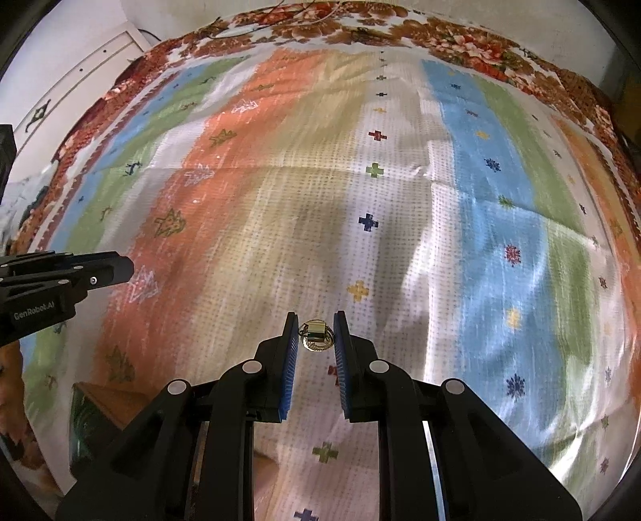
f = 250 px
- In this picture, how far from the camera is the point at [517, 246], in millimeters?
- Its depth is about 176 millimeters.
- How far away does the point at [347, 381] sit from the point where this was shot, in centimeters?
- I'd say 7.1 centimeters.
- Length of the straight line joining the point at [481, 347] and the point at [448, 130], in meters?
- ~0.243 meters
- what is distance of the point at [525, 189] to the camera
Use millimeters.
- 201 millimeters from the camera.
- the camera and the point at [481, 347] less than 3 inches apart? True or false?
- false
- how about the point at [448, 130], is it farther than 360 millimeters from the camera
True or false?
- false
